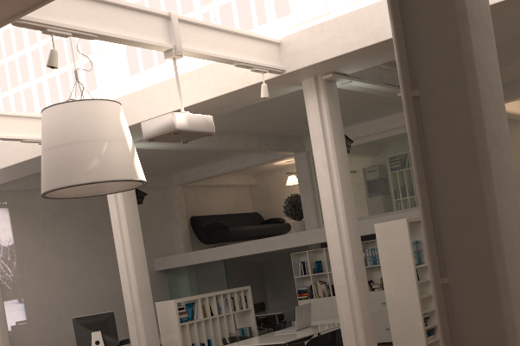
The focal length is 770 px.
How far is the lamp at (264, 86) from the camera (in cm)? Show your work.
Opposite edges: (262, 72), (262, 98)
Actual size ≈ 37.2 cm
Size in pixels = 98 - 72 = 26 px
Distance = focal length × actual size / size in pixels = 770 × 37.2 / 26 = 1101.7 cm
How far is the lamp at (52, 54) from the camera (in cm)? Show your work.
Opposite edges: (52, 35), (52, 69)
Actual size ≈ 35.2 cm
Size in pixels = 69 - 35 = 34 px
Distance = focal length × actual size / size in pixels = 770 × 35.2 / 34 = 797.2 cm
